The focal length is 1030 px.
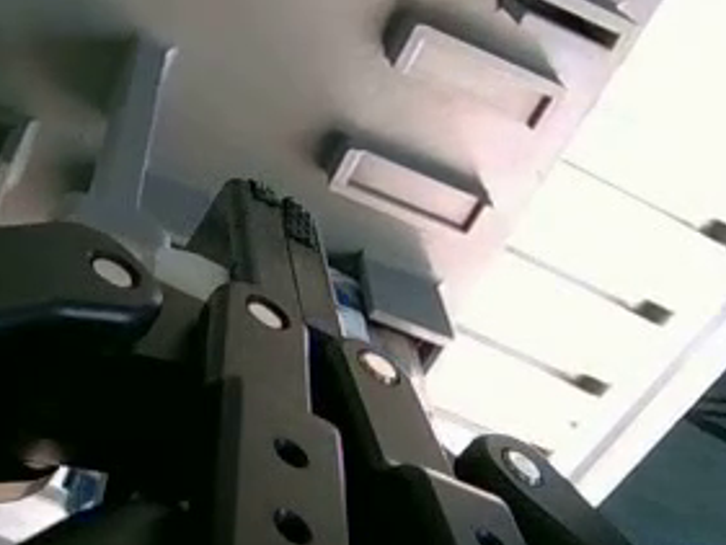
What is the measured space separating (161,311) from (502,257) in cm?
29.8

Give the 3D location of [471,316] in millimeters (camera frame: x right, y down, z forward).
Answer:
(42, 18, 421)

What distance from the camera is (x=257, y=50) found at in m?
0.35

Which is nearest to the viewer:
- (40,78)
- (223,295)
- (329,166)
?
(223,295)

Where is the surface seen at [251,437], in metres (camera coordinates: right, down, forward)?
(-0.010, 0.015, 0.094)

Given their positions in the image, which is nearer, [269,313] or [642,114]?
[269,313]

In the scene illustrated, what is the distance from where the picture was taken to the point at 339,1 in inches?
13.52

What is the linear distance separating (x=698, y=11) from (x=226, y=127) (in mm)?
163

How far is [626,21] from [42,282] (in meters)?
0.27

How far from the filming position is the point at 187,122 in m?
0.36

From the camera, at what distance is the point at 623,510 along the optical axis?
5.253 ft

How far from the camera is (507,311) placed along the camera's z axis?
42.2 centimetres

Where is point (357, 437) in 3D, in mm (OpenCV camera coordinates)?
(-1, 18, 114)

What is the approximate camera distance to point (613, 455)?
1.526ft

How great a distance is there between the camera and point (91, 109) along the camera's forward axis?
0.35m

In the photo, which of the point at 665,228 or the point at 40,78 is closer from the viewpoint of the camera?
the point at 40,78

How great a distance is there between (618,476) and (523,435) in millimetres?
50

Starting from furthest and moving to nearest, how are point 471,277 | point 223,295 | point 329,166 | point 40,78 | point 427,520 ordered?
point 471,277, point 329,166, point 40,78, point 223,295, point 427,520

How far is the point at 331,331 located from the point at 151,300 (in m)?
0.03

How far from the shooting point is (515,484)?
11.8 centimetres

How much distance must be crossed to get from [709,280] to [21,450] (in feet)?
1.19

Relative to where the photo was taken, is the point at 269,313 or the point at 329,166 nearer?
the point at 269,313

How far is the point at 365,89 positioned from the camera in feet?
1.18
